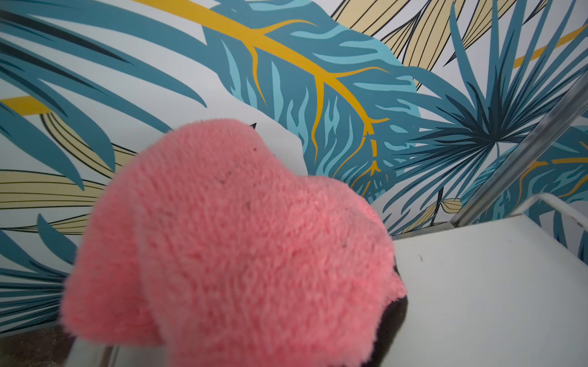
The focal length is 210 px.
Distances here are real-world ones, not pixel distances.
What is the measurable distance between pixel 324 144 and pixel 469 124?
0.991 feet

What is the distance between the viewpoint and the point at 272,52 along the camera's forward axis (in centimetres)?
22.3

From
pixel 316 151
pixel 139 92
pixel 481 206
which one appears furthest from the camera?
pixel 481 206

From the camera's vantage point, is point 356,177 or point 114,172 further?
point 356,177

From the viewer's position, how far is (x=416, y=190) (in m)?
0.490

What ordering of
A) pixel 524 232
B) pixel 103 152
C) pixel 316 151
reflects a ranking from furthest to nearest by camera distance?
pixel 316 151 > pixel 103 152 > pixel 524 232

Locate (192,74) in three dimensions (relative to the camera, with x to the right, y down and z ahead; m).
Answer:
(-0.105, -0.106, 0.214)

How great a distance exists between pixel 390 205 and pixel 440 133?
0.603 ft

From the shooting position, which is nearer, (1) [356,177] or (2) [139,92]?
(2) [139,92]

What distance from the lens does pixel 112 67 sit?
0.191 meters

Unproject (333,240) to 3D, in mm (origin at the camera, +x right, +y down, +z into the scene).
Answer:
(12, 16, 61)

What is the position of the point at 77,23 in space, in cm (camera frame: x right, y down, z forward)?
(-17.7, -12.2, 16.8)

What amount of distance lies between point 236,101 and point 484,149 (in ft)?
1.784

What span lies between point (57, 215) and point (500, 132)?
77.9 cm

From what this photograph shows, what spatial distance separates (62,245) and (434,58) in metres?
0.583

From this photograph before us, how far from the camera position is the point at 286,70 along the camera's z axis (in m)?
0.239

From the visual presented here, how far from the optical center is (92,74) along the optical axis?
0.190 m

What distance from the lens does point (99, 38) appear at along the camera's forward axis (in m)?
0.177

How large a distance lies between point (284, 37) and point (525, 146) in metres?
0.611

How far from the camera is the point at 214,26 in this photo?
19.5cm

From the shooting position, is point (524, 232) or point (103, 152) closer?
point (524, 232)

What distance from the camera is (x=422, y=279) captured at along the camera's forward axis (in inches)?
5.26

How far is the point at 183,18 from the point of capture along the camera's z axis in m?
0.185
